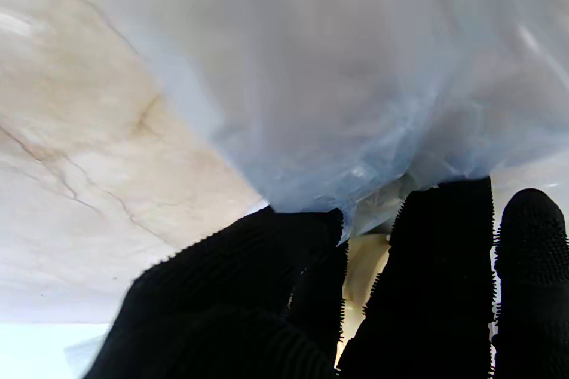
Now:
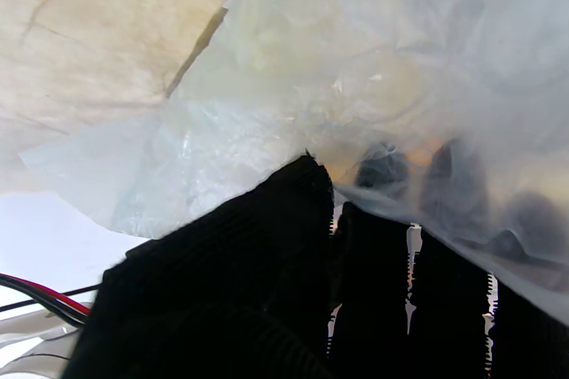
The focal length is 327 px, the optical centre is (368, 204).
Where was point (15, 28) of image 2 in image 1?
[125, 250]
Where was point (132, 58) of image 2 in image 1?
hidden
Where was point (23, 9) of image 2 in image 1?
[141, 244]
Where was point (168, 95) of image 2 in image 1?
hidden
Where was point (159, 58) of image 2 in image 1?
hidden
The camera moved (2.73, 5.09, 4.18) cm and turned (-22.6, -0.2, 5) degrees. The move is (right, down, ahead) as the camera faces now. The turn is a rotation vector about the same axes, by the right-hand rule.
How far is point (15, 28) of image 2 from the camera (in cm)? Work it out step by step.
Same point in image 1: (125, 250)
Lens distortion: too large to triangulate
Depth by eye ≈ 16.3 cm
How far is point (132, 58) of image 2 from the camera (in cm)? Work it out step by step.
Same point in image 1: hidden, so can't triangulate
Depth by eye ≈ 21.0 cm
